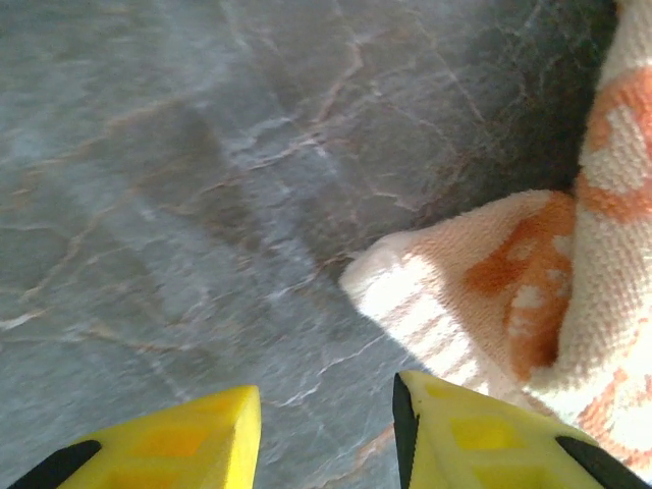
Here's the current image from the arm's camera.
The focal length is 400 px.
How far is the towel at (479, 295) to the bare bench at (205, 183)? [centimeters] approximately 7.7 centimeters
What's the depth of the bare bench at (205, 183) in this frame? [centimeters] approximately 9.1 centimeters
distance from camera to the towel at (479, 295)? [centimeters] approximately 11.0 centimeters
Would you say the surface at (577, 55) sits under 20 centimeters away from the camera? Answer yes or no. yes
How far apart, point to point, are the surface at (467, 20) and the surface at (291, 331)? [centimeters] approximately 8.6 centimeters
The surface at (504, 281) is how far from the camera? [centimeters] approximately 11.0 centimeters
